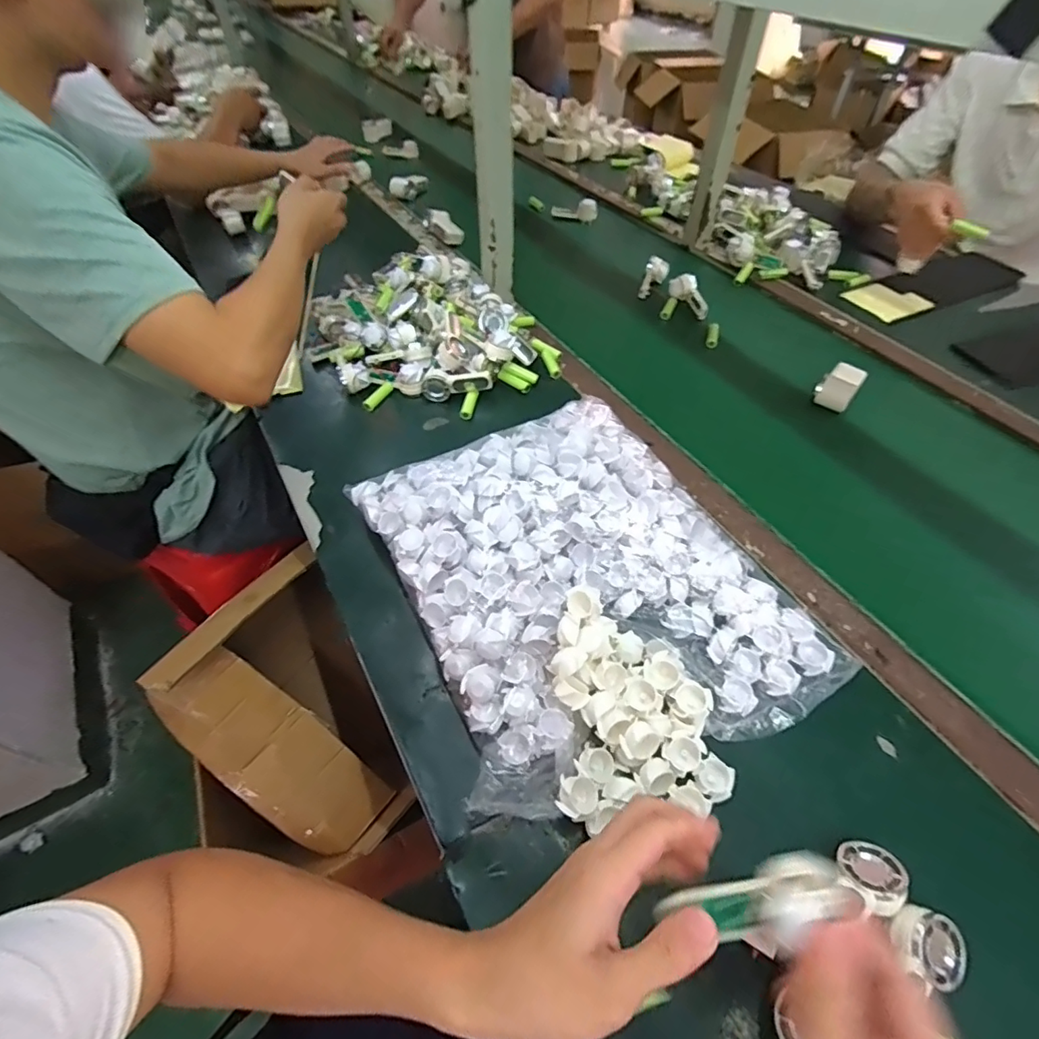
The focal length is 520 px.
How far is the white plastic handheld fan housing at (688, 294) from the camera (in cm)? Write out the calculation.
Endpoints: (681, 274), (701, 321)
True size ≈ 8.6 cm
Size in the image = √((701 - 681)² + (321 - 274)²) = 51 px
Depth = focal length · true size / size in the image = 520 · 8.6 / 51 = 87.7 cm
